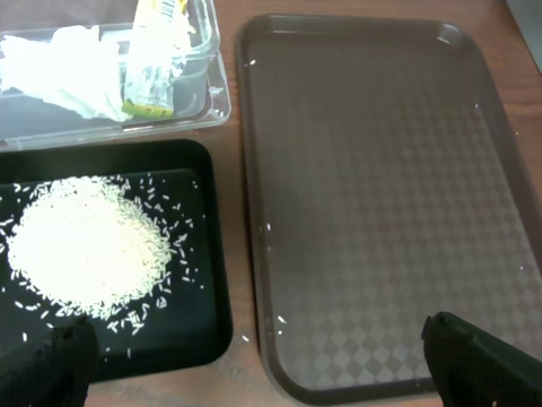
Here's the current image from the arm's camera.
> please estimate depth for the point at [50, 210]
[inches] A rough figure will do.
13 in
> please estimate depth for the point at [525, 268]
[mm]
372 mm
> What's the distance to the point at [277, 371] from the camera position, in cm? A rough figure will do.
30 cm
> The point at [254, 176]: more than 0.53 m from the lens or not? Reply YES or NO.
NO
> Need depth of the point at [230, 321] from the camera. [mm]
277 mm
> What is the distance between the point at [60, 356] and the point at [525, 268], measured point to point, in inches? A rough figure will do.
17 in
